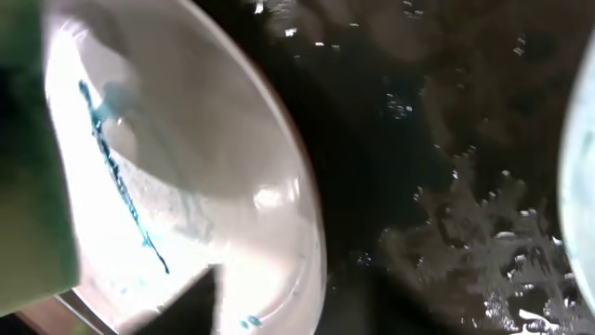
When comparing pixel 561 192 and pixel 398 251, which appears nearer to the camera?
pixel 561 192

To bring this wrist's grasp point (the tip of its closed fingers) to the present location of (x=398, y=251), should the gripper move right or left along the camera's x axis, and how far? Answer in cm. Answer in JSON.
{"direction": "right", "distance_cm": 3.6}

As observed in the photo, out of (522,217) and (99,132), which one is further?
(99,132)

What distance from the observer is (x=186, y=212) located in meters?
0.13

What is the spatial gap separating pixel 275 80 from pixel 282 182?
3.5 cm

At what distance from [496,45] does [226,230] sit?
109 mm

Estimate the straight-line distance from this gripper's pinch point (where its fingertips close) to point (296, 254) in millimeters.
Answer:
20

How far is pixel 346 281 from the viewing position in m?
0.12

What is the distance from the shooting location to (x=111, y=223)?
0.16m

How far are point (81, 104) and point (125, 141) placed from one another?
0.03 metres

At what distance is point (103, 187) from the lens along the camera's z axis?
0.15 metres

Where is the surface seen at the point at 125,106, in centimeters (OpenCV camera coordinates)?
(-7.4, -2.6, 13.0)

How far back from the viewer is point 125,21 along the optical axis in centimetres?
11.3

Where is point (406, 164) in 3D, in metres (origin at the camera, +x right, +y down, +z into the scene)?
(0.034, -0.001, 0.092)

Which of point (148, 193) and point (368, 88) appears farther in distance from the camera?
point (148, 193)

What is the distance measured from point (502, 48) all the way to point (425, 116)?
24 mm

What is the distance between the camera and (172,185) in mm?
131

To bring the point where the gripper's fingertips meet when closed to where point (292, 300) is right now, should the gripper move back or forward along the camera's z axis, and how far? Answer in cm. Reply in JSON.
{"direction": "forward", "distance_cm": 2.7}

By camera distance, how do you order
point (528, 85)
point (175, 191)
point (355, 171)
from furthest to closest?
1. point (175, 191)
2. point (355, 171)
3. point (528, 85)

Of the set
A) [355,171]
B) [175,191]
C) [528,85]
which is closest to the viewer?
[528,85]

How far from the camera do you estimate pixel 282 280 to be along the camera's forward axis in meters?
0.12

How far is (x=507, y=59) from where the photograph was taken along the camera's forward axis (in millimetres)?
74

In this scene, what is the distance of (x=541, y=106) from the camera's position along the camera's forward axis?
0.242 ft

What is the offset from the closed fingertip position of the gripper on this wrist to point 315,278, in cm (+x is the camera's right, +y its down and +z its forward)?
(0.8, 0.8, 2.0)

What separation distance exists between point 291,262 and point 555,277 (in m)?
0.08

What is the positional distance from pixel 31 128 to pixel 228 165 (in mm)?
62

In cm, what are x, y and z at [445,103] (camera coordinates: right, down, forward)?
(4.1, -1.7, 8.2)
